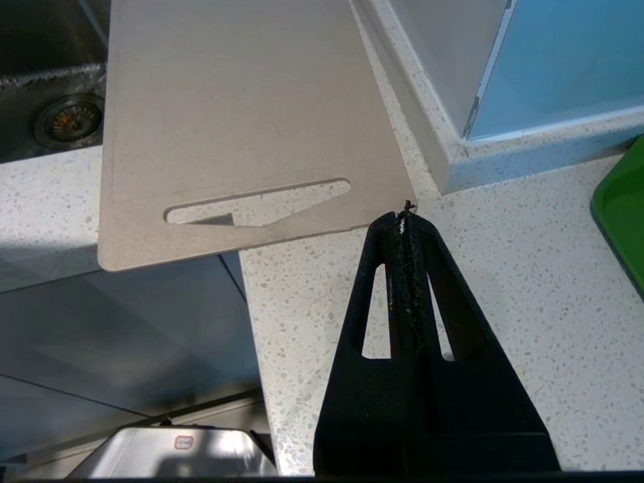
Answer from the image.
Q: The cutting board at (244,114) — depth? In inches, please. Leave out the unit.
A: 15.9
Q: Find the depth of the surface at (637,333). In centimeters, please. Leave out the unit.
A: 29.2
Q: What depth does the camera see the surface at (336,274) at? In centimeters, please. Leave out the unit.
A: 32.9
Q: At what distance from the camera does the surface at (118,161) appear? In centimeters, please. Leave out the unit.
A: 38.7
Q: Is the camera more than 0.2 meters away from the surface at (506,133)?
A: yes
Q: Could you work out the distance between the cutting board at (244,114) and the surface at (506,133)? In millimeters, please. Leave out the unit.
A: 231
